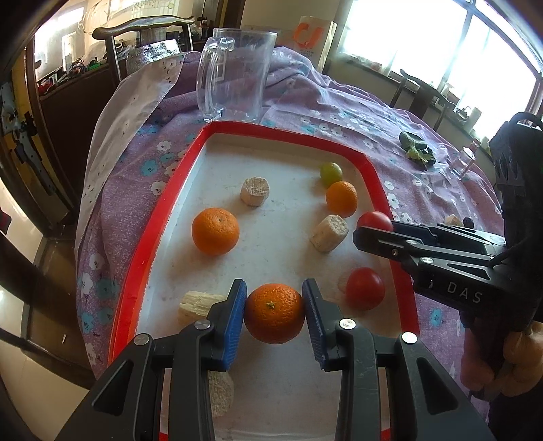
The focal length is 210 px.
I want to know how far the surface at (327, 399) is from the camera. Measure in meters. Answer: 0.110 metres
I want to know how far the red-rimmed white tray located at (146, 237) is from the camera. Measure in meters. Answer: 0.126 metres
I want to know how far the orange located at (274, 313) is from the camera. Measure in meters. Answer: 0.101 metres
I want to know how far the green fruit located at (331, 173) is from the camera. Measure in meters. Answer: 0.215 metres
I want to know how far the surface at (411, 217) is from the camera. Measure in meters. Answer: 0.241 metres
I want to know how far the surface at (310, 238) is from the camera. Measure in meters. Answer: 0.184 metres
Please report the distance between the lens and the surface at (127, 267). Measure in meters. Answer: 0.127 metres
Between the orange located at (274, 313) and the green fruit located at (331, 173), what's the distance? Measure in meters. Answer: 0.167 metres
